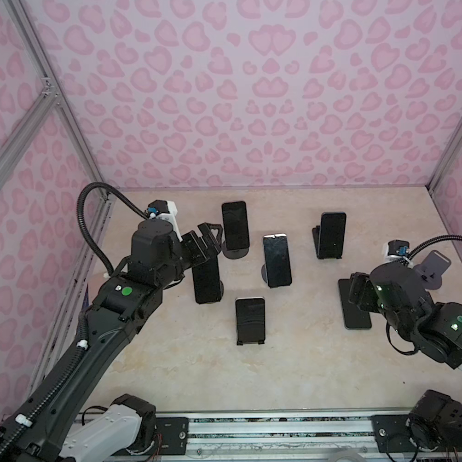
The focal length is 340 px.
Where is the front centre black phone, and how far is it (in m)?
(249, 328), 0.839 m
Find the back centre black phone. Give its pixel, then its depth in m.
(234, 212), 0.970 m
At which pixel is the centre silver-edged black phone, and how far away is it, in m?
(278, 265), 0.958 m
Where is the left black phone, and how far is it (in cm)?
(206, 278), 90.9 cm
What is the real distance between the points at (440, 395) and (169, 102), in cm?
97.6
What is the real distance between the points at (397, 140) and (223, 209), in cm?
62.2
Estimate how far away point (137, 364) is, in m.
0.85
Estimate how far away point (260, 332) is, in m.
0.85
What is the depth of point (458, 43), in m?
0.90
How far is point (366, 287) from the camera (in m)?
0.66
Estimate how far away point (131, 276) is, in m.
0.56
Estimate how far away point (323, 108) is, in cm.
103.7
